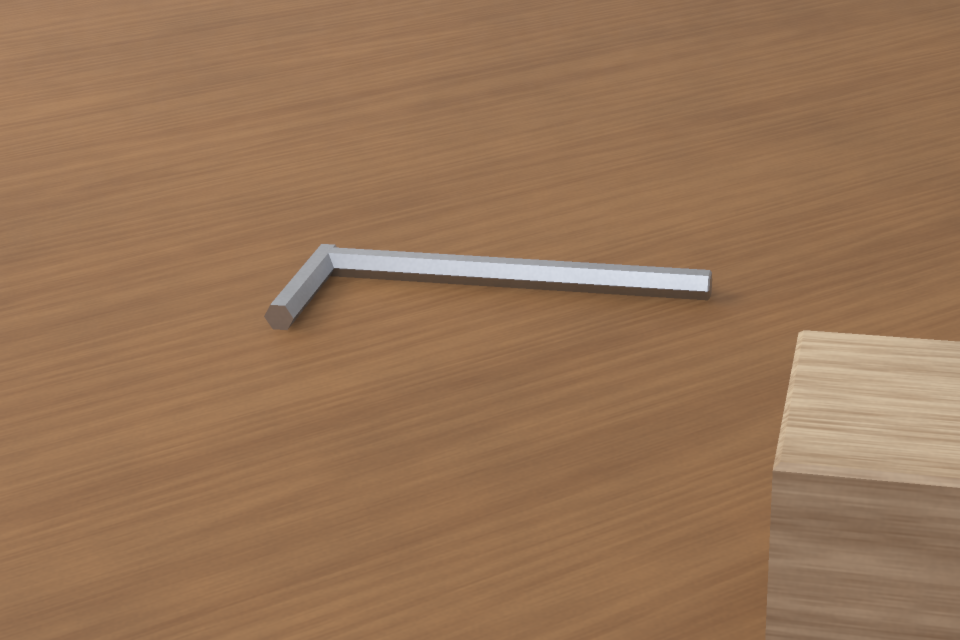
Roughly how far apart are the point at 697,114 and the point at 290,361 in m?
0.176

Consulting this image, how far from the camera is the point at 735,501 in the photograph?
0.274 meters

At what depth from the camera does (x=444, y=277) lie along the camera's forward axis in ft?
1.173

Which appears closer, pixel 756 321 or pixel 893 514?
pixel 893 514

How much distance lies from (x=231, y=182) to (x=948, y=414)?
0.771ft

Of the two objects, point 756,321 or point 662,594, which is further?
point 756,321

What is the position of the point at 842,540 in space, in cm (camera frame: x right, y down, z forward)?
(4.9, 3.0, 22.3)

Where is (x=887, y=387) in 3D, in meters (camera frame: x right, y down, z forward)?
(0.059, 0.010, 0.240)

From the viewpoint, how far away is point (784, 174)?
0.413 m

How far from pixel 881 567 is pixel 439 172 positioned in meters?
0.222

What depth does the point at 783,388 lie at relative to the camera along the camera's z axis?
0.310 m

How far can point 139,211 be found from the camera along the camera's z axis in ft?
1.332

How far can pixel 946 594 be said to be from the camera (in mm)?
223

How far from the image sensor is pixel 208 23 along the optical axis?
1.862ft

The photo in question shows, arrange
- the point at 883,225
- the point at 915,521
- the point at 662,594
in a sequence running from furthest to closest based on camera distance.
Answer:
the point at 883,225 → the point at 662,594 → the point at 915,521

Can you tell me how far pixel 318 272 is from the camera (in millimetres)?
356

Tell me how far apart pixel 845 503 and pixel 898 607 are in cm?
1.7
